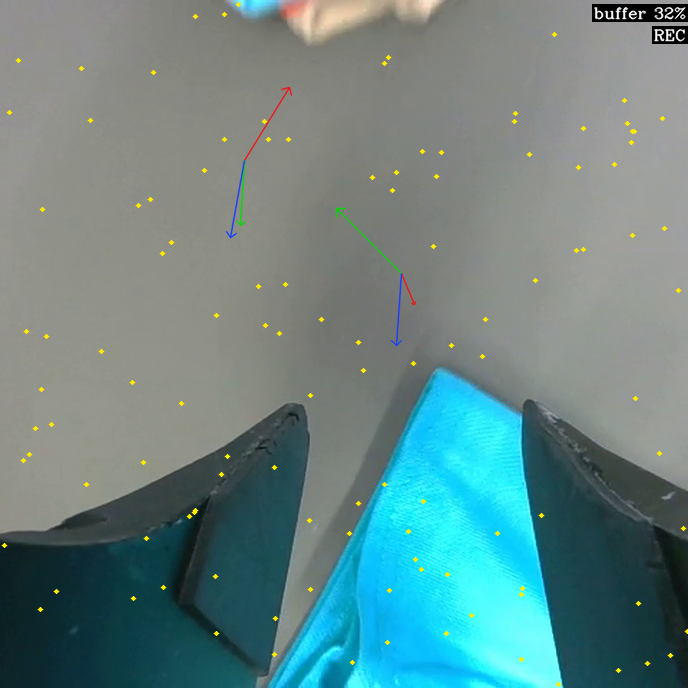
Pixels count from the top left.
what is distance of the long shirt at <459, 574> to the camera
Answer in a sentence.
The camera sees the long shirt at <459, 574> at a depth of 8.2 in.
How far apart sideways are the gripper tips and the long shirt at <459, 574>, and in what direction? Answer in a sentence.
The off-center distance of the long shirt at <459, 574> from the gripper centerline is 0.7 in to the right.
